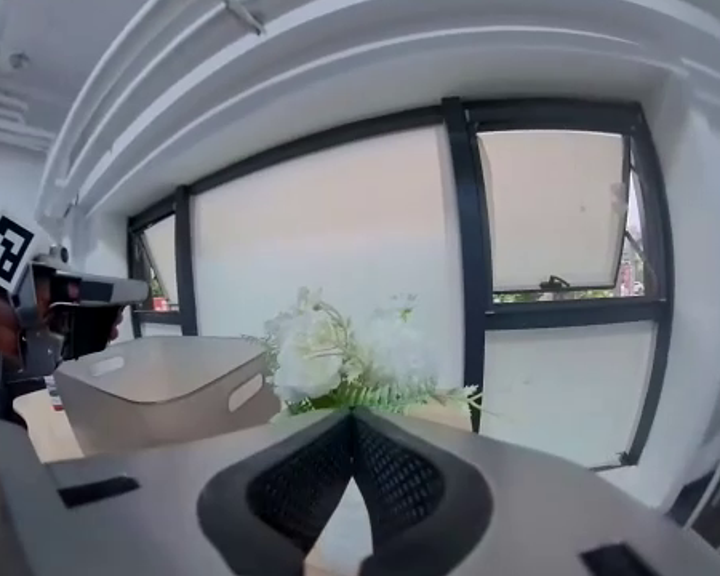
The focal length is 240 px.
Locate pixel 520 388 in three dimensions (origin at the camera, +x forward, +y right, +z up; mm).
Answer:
(858, 668, -413)

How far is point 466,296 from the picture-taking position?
863mm

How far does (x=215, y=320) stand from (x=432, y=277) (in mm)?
1283

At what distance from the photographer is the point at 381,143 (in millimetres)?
1000

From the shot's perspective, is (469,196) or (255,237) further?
(255,237)

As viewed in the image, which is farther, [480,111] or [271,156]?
[271,156]

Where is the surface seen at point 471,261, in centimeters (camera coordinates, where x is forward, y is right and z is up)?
(84.9, 41.2, 9.8)

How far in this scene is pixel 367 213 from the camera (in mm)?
1042

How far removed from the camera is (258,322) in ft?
4.113

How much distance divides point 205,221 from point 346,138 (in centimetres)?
100.3

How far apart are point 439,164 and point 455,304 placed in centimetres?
59.7

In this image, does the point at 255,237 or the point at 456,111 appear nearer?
the point at 456,111

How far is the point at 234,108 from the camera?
0.849 metres

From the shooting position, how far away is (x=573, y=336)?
78.4cm

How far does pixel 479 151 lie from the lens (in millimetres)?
830

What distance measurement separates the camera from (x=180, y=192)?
1311 millimetres

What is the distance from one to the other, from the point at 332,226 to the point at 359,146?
15.70 inches

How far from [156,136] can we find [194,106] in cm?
37.8

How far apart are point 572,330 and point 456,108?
100.6 cm

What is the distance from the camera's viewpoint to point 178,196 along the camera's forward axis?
131.3 cm

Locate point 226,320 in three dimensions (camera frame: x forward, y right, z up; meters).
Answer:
(1.330, -0.800, -0.196)
